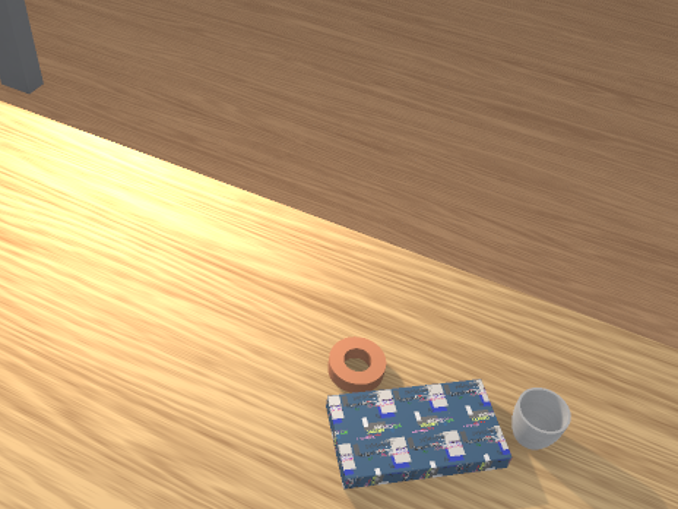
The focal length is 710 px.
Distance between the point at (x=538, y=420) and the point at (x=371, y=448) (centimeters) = 19.8
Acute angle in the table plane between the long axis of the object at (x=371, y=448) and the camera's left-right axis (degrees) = 11
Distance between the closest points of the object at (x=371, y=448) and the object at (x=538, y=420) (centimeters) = 1.5
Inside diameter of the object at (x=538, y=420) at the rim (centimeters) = 5.0
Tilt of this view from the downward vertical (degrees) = 44
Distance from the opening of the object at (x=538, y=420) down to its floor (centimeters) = 4.6
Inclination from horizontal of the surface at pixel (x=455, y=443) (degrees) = 0
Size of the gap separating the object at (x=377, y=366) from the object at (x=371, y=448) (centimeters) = 1.2
